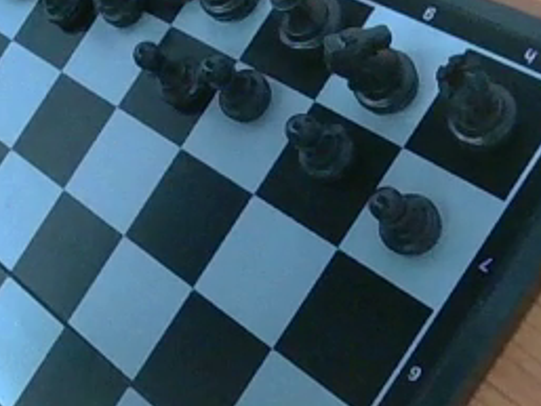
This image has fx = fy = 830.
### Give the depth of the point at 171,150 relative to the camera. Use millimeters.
~253 millimeters

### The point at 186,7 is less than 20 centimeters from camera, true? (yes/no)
no

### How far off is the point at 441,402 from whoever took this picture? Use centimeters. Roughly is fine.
~19 centimeters

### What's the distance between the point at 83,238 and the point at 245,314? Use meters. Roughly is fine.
~0.06 meters

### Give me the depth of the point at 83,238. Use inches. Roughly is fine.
~10 inches

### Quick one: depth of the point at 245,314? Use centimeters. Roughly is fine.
~22 centimeters

